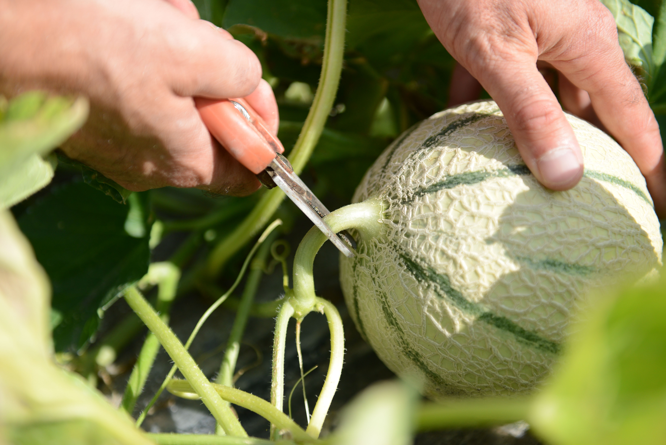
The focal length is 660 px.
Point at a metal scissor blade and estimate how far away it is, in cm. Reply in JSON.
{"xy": [305, 200], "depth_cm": 27.4}
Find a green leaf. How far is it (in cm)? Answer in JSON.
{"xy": [82, 255], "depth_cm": 35.6}
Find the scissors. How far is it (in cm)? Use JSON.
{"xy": [264, 158], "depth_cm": 26.4}
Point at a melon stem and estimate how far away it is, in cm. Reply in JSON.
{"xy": [312, 303], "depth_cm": 28.2}
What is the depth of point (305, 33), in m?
0.37
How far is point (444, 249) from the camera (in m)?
0.26
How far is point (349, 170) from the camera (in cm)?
41.7
